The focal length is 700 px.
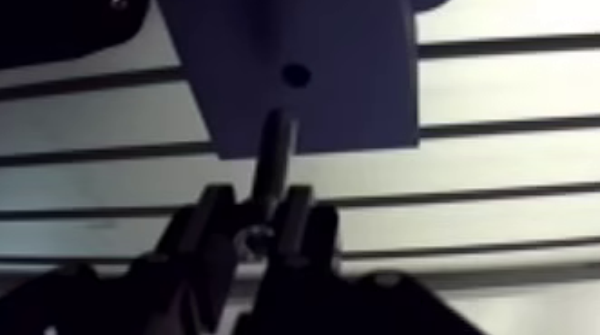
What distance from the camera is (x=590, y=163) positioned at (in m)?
0.34

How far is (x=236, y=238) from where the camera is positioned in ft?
0.56

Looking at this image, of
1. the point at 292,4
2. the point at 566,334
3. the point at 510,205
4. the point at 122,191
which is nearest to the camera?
the point at 292,4

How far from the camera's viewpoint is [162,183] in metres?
0.39

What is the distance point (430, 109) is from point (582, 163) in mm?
89

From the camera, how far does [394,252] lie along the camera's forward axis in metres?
0.41

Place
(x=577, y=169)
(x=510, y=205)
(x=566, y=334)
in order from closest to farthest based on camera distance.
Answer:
(x=577, y=169) → (x=510, y=205) → (x=566, y=334)

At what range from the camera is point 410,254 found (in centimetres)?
41.4

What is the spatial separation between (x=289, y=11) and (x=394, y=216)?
0.20m

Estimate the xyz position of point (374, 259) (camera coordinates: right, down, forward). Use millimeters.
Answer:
(45, 56, 419)

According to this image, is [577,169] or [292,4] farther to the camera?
[577,169]

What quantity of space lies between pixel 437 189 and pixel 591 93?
9.9cm

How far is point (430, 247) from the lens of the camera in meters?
0.41

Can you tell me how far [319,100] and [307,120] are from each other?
11 mm

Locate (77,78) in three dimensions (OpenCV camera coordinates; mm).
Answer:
(-115, -44, 342)

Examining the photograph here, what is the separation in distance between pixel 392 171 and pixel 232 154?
12.6cm

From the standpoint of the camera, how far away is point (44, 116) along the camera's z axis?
35.8 centimetres

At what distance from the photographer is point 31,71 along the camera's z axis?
1.096 feet

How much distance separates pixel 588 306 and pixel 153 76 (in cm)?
30.5

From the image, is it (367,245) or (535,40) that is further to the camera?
(367,245)

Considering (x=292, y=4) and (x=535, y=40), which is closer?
(x=292, y=4)

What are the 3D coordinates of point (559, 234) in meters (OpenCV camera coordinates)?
(0.149, 0.040, 0.382)

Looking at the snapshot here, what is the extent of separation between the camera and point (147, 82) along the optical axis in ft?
1.09
